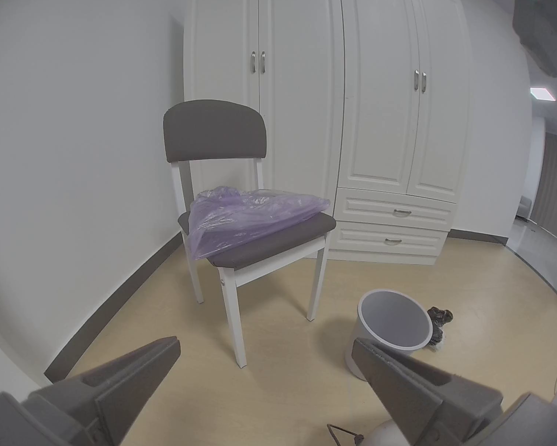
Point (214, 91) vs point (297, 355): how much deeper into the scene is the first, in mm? 273
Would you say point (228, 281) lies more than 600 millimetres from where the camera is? No
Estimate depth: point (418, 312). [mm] 473
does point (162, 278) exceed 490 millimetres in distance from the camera Yes
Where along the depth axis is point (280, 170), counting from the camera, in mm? 969
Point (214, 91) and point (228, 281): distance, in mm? 930
